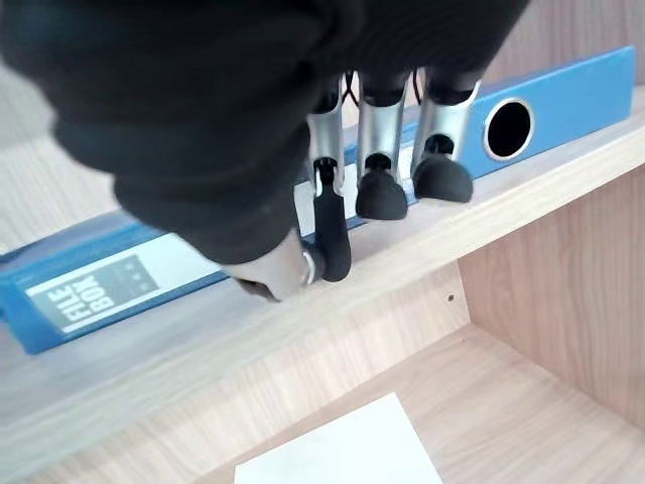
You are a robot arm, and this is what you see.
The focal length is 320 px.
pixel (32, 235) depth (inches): 14
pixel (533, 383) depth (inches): 14
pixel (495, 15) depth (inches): 2
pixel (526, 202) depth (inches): 5
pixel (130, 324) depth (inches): 5
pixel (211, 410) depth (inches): 15
